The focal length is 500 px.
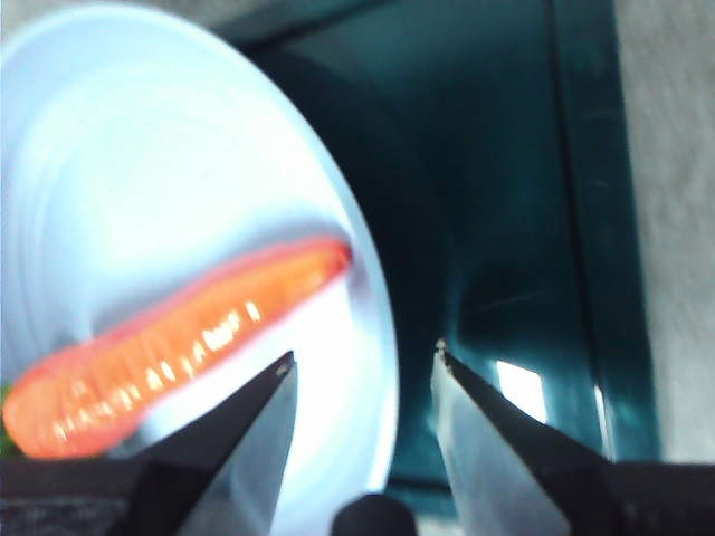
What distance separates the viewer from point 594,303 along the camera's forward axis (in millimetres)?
126

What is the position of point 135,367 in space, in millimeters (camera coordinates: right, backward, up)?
(-74, -162, -32)

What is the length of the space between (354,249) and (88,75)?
0.108m

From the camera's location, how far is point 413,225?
144 mm

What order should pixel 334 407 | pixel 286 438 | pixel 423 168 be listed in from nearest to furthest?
pixel 286 438
pixel 423 168
pixel 334 407

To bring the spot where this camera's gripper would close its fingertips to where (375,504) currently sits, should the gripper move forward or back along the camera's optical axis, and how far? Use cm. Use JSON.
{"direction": "back", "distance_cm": 4.5}

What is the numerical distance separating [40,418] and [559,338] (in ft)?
0.558

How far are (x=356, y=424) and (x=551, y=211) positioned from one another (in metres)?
0.086

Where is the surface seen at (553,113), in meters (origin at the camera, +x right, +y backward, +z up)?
(0.045, -0.121, 0.037)

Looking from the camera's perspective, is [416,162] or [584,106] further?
[416,162]

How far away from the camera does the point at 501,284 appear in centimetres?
13.6

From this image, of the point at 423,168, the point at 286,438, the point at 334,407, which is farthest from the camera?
the point at 334,407

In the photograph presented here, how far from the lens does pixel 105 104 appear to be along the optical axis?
173 mm

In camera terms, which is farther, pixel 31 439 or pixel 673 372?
pixel 31 439

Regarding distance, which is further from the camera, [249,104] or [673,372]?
[249,104]

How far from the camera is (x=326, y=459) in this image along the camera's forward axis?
0.551 ft

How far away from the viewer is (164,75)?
0.155 m

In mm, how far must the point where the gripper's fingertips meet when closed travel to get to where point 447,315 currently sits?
35

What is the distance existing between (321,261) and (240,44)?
74 mm

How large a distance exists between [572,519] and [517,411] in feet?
0.104

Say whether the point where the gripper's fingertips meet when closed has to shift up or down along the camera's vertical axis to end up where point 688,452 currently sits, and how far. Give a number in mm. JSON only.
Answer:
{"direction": "down", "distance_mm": 18}

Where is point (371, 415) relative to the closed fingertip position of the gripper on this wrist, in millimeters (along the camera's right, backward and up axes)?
(1, -30, -16)

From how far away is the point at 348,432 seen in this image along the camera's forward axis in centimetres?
16.1

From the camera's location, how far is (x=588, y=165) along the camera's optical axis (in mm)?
120

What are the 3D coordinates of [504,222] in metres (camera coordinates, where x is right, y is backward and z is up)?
(0.036, -0.132, 0.011)

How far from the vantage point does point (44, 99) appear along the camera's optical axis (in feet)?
0.574

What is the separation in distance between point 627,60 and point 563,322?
2.52 inches
